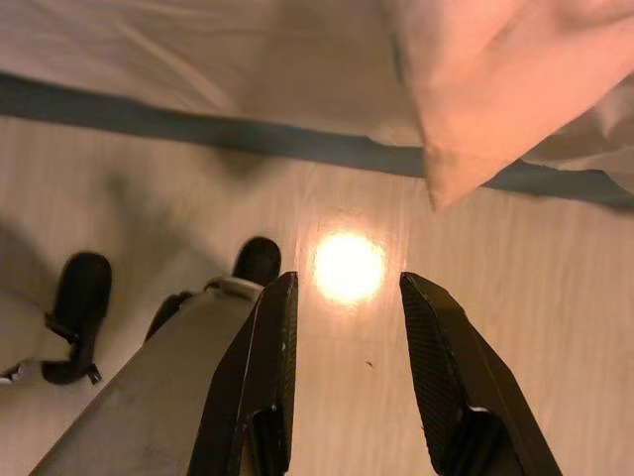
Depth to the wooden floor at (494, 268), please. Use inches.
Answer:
26.5
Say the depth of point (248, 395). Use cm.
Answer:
7.0
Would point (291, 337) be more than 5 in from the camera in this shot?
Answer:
no
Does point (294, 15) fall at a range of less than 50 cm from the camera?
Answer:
yes
